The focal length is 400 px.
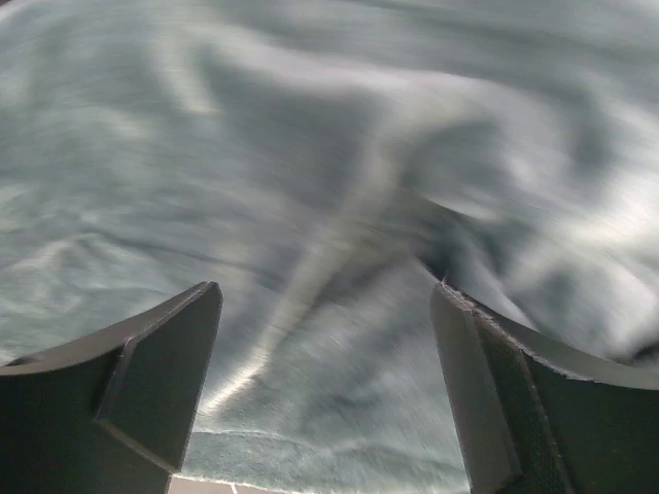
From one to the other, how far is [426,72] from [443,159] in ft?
0.130

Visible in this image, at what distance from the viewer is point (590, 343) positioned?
0.180m

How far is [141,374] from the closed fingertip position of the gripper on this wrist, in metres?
0.072

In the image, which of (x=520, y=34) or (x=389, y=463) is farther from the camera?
(x=389, y=463)

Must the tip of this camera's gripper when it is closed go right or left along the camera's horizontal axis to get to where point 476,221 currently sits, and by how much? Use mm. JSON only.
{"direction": "right", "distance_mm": 68}

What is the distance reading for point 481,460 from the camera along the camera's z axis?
10.4 cm

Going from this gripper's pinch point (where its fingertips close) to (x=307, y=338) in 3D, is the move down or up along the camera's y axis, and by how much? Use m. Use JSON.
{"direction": "down", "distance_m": 0.035}

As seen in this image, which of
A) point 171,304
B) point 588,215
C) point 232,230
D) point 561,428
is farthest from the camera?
point 232,230

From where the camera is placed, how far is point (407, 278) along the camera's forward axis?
20.6cm

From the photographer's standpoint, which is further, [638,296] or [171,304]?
[638,296]

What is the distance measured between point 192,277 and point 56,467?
17.6cm

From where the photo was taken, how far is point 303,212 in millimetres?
211

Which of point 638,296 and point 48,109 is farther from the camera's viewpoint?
point 48,109

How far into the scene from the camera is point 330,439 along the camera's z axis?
0.863 feet

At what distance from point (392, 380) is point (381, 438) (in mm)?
44

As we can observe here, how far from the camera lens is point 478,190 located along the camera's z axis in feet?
0.586

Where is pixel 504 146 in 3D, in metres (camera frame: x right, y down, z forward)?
(0.075, -0.043, 0.174)

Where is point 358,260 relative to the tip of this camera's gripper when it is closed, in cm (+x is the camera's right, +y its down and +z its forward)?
(1.7, -1.0, 6.2)

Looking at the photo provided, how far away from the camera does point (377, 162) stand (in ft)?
0.634

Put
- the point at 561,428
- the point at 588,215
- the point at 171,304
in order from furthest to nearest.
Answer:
the point at 588,215
the point at 171,304
the point at 561,428

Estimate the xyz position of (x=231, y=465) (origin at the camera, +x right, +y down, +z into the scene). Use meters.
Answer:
(-0.072, 0.157, 0.287)

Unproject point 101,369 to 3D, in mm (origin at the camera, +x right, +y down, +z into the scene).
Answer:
(-43, 23, 75)

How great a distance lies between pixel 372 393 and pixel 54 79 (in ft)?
0.852

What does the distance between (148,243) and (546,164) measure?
21.9cm

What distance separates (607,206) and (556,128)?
1.54 inches

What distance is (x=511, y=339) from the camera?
92 mm

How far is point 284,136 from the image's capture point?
0.664 ft
